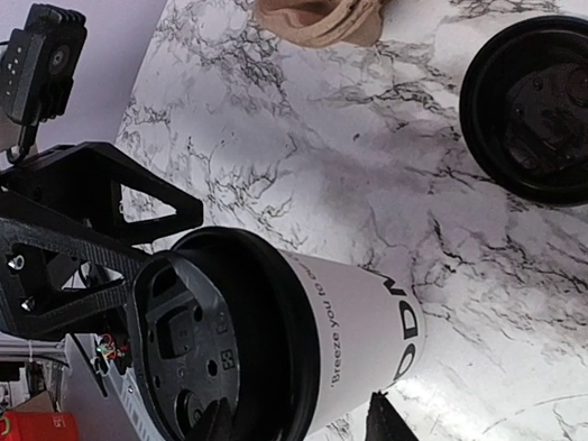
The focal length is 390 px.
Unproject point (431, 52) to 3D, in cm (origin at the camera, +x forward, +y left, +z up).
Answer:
(20.1, -8.0, 9.8)

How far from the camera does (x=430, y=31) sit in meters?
0.202

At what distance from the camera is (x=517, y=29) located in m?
0.146

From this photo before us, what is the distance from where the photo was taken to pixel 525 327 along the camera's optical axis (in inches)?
5.88

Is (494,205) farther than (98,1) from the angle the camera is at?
No

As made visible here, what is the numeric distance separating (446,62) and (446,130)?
0.042 metres

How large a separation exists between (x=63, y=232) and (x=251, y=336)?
87 mm

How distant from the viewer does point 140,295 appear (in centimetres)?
13.8

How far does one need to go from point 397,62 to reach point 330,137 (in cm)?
6.5

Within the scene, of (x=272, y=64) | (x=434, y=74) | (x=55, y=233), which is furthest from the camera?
(x=272, y=64)

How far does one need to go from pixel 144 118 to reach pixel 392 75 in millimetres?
372

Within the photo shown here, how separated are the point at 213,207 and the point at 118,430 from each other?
1.212 ft

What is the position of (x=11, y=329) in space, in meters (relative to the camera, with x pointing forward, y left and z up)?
(0.140, 0.130, -0.050)

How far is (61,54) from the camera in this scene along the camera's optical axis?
14.2cm

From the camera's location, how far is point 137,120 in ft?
1.636

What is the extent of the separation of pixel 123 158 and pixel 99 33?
1.460ft

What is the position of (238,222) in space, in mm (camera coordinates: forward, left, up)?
(303, 44, -2)

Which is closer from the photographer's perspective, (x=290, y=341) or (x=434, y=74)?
(x=290, y=341)

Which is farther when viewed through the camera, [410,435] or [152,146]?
[152,146]

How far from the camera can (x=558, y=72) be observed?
146 millimetres

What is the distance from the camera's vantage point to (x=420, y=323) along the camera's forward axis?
6.97 inches

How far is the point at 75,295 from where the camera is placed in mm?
150

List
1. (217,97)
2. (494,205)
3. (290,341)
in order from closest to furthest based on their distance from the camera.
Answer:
(290,341) → (494,205) → (217,97)
